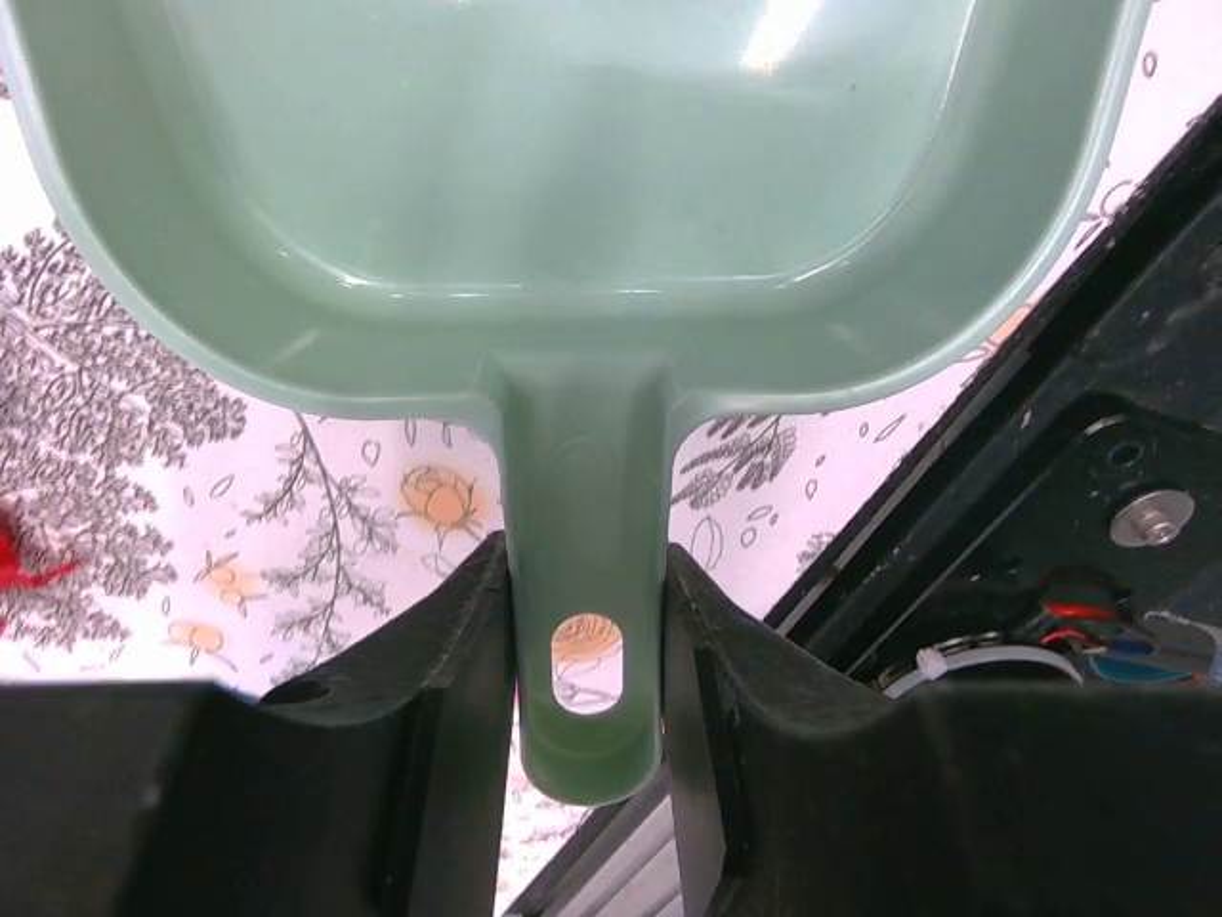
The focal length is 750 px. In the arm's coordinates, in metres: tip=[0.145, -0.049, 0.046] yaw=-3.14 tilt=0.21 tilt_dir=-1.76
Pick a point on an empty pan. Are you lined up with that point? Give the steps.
Empty pan: at (575, 191)
Spot straight below the gripper: (585, 453)
Error right in the image ≈ -0.001 m
Error up in the image ≈ 0.064 m
Image right, in the arm's axes = (cos(yaw), sin(yaw)) = (cos(-3.14), sin(-3.14)) = (-1.000, -0.002)
Image up, in the arm's axes = (-sin(yaw), cos(yaw)) = (0.002, -1.000)
Move = error right × image right + error up × image up = -0.001 × (-1.000, -0.002) + 0.064 × (0.002, -1.000) = (0.001, -0.064) m
New position = tip + move = (0.145, -0.049) + (0.001, -0.064) = (0.146, -0.113) m
Length of the move = √(0.001² + (-0.064)²) = 0.064 m
Lined up (within 0.02 m)? 0.064 ≥ 0.02, so no
